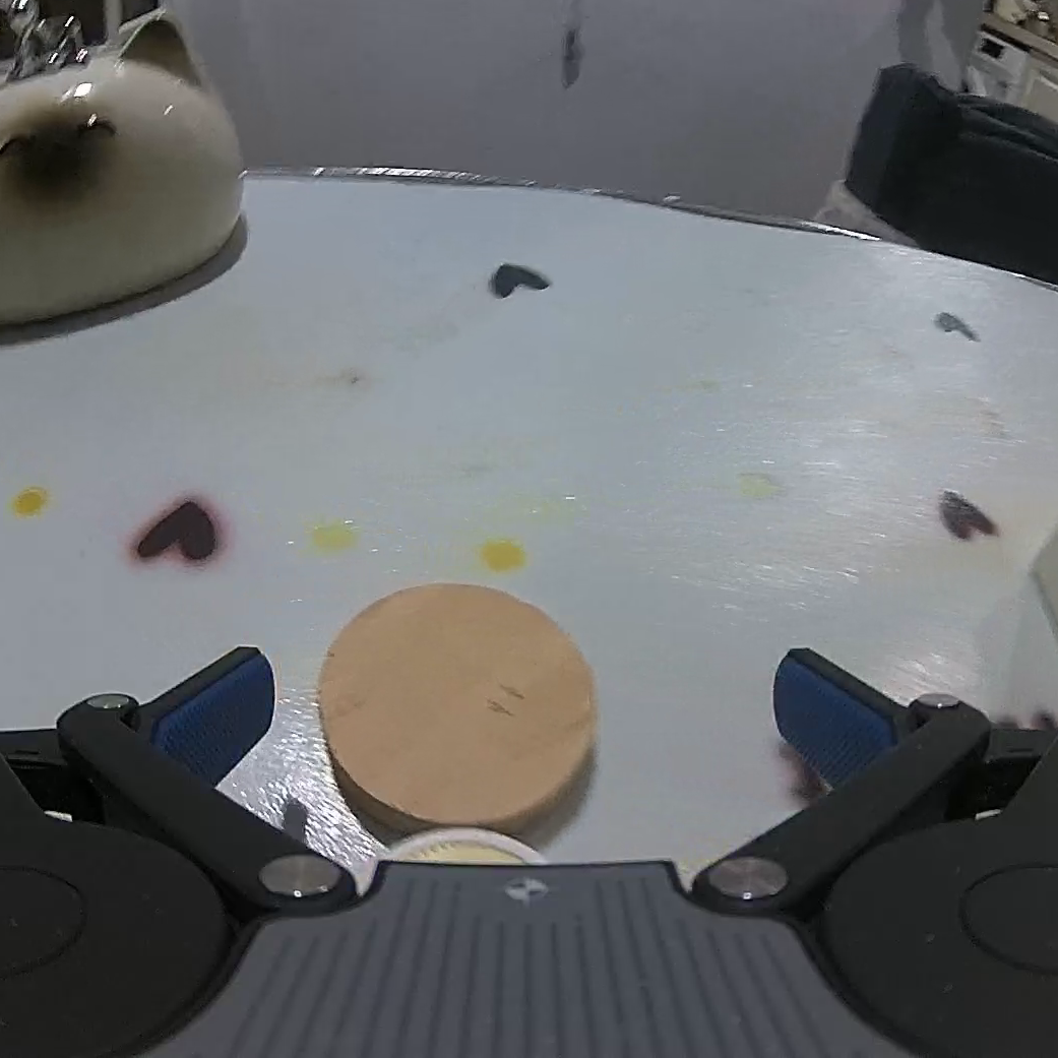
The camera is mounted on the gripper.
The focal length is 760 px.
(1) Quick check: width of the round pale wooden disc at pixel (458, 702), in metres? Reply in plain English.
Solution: The true width of the round pale wooden disc at pixel (458, 702) is 0.066 m.
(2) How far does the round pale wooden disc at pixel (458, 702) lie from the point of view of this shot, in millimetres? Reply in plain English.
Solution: In this image, the depth of the round pale wooden disc at pixel (458, 702) is roughly 174 mm.
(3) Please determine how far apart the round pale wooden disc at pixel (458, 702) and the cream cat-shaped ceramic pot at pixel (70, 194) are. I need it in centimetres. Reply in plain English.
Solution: The straight-line distance between the round pale wooden disc at pixel (458, 702) and the cream cat-shaped ceramic pot at pixel (70, 194) is 25.2 cm.
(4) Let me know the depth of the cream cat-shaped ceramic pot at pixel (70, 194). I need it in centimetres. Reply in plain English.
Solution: The estimated depth of the cream cat-shaped ceramic pot at pixel (70, 194) from the camera is 25.4 cm.
